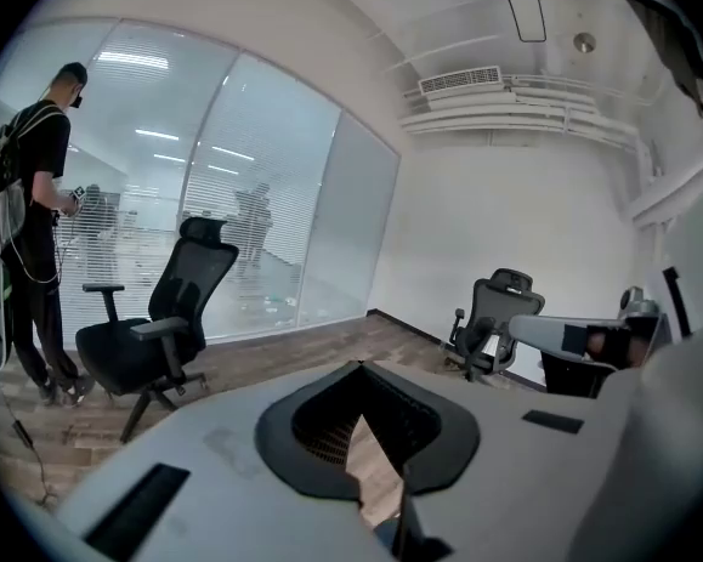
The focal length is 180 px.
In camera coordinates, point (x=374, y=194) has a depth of 6.4 feet.
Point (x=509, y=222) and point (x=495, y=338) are 4.1 feet apart.
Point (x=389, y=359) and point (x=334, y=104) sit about 8.0 feet from each other.
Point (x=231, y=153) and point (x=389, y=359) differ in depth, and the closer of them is point (x=231, y=153).
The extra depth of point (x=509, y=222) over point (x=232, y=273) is 0.8 feet.
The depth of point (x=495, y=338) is 3.4 feet.
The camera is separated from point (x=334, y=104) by 4.2 feet.
